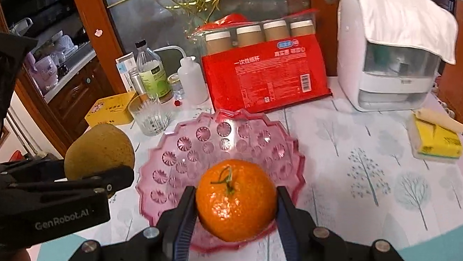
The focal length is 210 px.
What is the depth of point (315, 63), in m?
0.45
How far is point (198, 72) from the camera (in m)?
0.53
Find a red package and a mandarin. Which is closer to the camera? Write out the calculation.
Red package: at (272, 74), depth ≈ 45.1 cm
Mandarin: at (235, 193), depth ≈ 9.6 cm
Depths: 9.6 < 45.1
Closer to the camera: mandarin
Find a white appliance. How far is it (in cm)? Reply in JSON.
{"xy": [387, 68], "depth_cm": 36.4}
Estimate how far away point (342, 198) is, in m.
0.33
